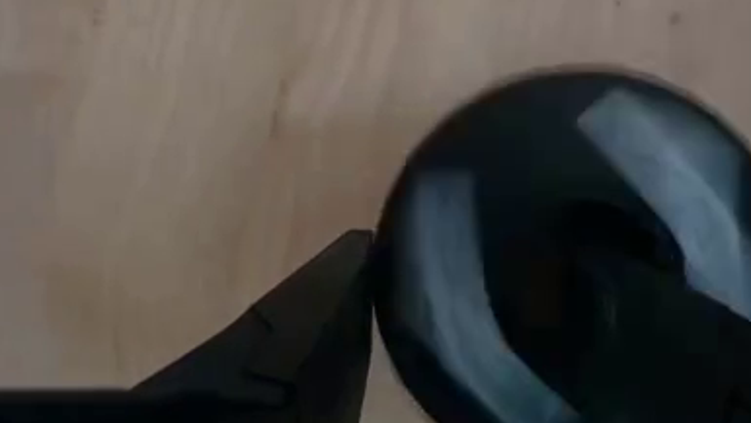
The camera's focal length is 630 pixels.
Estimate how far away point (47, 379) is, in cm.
14.1
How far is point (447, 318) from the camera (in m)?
0.092
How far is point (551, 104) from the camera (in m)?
0.099
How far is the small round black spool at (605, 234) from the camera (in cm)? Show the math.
True size ~ 6.4 cm
Endpoints: (407, 388), (734, 134)
Apparent size = sqrt((734 - 407)**2 + (388 - 134)**2) = 414 px
Distance = focal length * true size / apparent size = 630 * 6.4 / 414 = 9.7 cm
